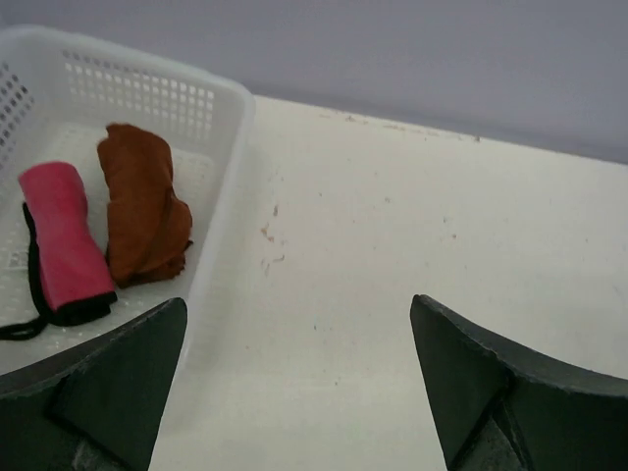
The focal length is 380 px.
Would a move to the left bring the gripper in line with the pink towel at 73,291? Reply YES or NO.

YES

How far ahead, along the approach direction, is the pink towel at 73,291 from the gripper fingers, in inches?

4.2 inches

